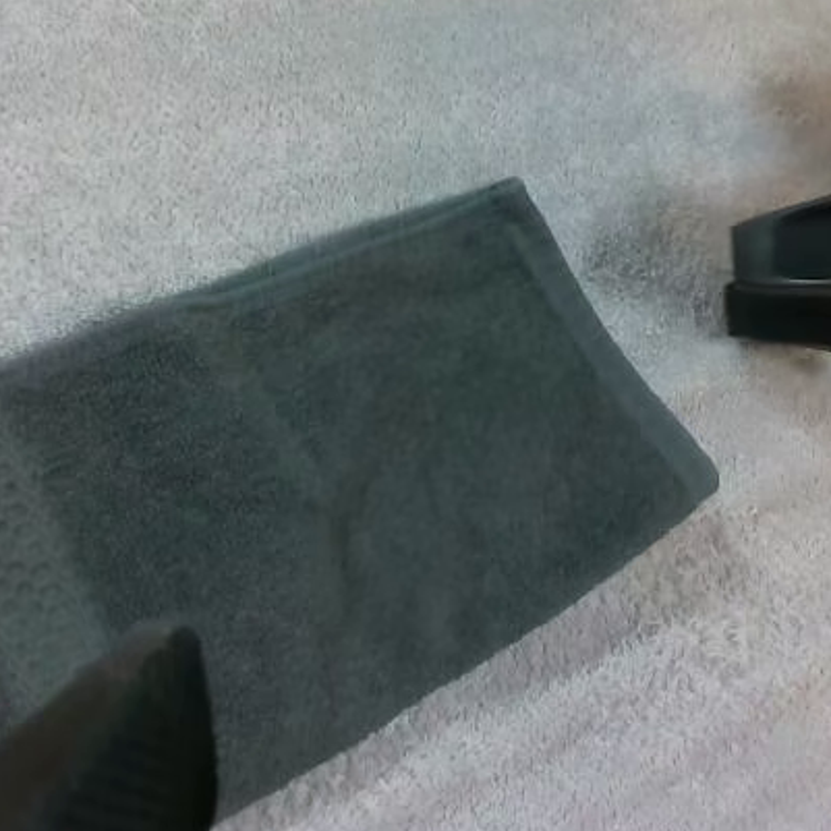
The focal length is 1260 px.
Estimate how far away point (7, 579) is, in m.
0.336
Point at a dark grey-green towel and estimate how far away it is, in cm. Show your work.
Pixel: (357, 456)
Endpoints: (158, 304), (312, 766)
Apparent size = sqrt((312 - 158)^2 + (766 - 304)^2) = 487 px
Physical size: about 14.4 cm
Depth = focal length * physical size / apparent size = 1260 * 14.4 / 487 = 37.3 cm
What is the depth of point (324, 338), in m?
0.410
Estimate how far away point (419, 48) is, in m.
0.472
